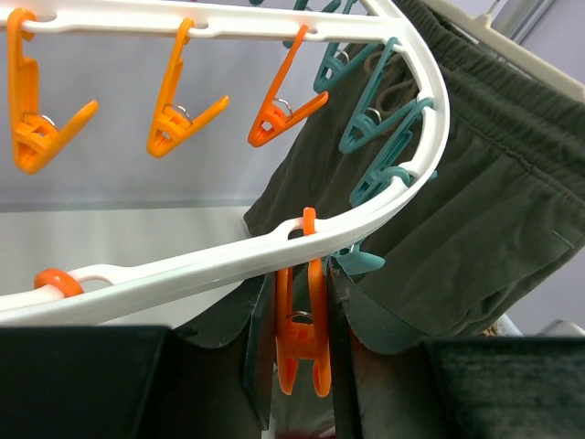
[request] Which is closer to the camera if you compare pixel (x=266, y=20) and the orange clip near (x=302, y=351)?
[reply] The orange clip near (x=302, y=351).
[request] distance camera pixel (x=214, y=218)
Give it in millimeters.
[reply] 711 millimeters.
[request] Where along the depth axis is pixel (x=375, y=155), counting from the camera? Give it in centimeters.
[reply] 37.8 centimeters.
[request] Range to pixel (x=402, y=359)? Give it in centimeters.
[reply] 3.2 centimeters.
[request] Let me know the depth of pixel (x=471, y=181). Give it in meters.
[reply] 0.276 meters.
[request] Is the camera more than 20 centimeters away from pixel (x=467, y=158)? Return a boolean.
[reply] True
